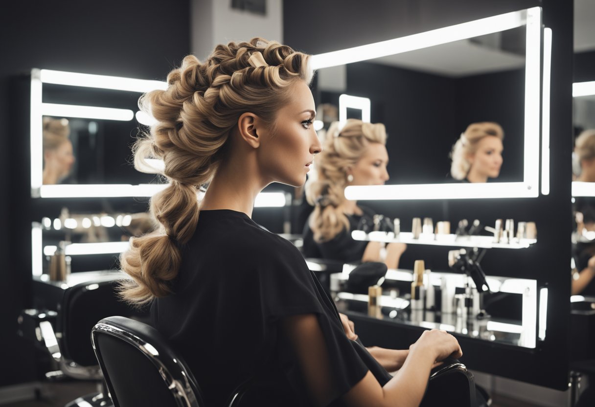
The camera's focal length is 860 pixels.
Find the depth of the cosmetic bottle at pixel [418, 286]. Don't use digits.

eight feet

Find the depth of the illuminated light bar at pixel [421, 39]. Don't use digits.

nine feet

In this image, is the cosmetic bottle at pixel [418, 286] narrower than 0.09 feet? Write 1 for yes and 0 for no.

0

